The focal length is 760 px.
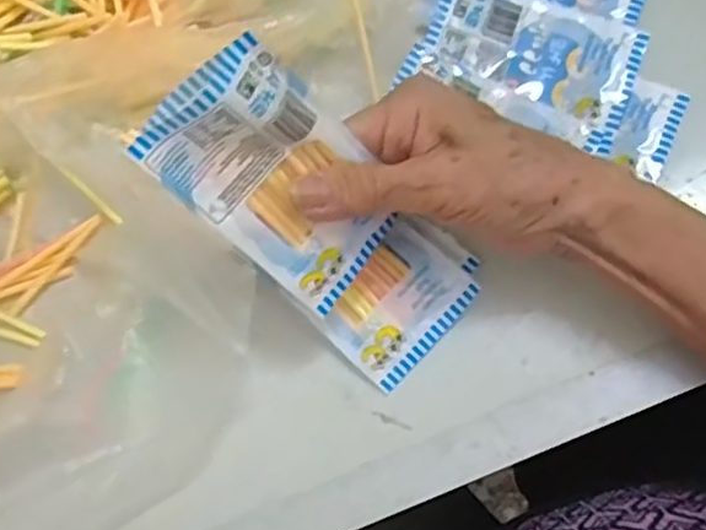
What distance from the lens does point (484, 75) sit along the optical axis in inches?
15.09

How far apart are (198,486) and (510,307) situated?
171mm

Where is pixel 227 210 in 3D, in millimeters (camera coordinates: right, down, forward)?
(-47, -20, 294)

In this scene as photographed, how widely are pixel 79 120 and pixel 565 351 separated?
0.259 m

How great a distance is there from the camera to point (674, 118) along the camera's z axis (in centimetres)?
36.1

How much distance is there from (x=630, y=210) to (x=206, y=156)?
164 millimetres

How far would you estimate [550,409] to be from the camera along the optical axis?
0.342 m

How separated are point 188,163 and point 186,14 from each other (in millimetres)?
144

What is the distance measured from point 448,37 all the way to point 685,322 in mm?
183

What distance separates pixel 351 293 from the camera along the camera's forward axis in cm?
35.8

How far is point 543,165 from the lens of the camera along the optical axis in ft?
0.935

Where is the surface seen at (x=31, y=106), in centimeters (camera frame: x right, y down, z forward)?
(-15.0, -7.4, 37.2)

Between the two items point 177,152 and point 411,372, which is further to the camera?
point 411,372

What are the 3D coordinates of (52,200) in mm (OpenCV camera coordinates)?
(-150, -31, 393)

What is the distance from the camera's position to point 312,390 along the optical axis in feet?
1.183

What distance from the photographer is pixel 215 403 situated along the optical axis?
0.360m

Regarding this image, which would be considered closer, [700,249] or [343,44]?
[700,249]

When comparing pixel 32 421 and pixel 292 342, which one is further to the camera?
pixel 292 342

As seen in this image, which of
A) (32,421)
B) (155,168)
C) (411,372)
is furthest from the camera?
(411,372)

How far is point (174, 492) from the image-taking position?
0.359 meters

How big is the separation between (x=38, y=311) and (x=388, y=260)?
0.578 feet

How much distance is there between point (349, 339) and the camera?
1.162 feet

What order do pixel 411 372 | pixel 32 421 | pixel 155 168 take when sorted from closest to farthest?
pixel 155 168
pixel 32 421
pixel 411 372
